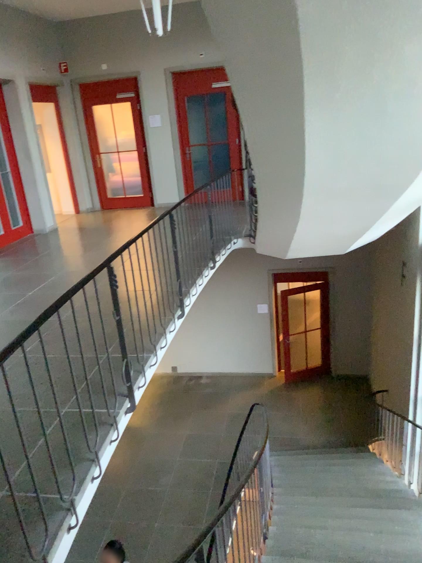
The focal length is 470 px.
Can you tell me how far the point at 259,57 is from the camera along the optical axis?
2.05m

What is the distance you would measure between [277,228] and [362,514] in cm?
293

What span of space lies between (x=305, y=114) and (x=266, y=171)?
100cm

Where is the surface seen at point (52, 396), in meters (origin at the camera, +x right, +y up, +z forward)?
(-0.64, -0.49, 1.89)

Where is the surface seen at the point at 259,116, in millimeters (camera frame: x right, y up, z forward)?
(272, 874, 2572)

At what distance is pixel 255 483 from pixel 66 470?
1.30 metres

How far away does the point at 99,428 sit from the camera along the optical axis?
275 cm

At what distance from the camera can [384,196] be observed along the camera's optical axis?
11.9ft

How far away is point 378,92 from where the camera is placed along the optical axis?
2186 millimetres

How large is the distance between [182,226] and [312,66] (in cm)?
250

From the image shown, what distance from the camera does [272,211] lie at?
4.29 meters

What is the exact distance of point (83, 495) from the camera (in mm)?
2277

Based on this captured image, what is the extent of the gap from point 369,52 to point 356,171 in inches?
49.2

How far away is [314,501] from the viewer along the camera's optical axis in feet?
15.8

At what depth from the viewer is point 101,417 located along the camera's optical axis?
2828 mm

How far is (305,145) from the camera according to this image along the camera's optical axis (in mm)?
2742

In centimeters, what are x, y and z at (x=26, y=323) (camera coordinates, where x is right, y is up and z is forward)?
(-168, -44, 426)
